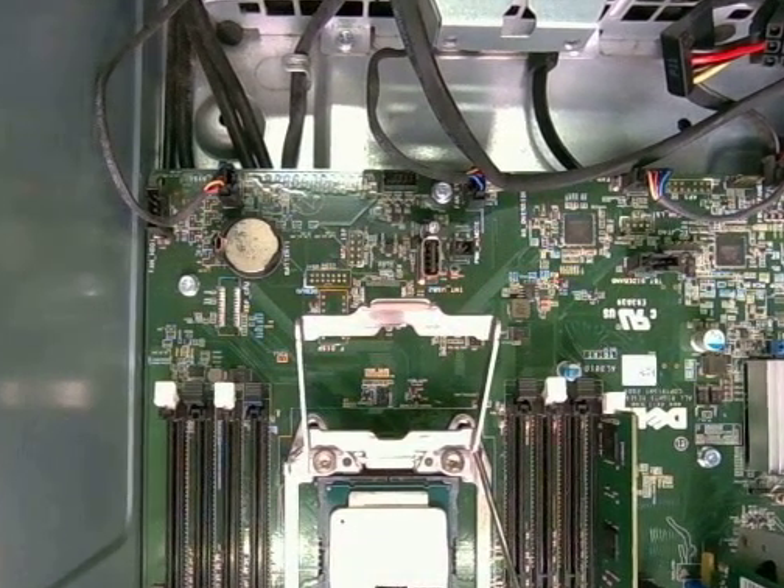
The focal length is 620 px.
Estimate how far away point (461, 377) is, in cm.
23.0
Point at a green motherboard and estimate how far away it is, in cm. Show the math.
Pixel: (604, 388)
Edges: (145, 438), (748, 445)
Size in the image = √((748 - 145)² + (445 - 438)²) = 603 px
Physical size ≈ 22.6 cm
Depth = focal length × physical size / size in the image = 620 × 22.6 / 603 = 23.2 cm
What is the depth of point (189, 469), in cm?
22.4
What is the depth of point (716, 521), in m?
0.23
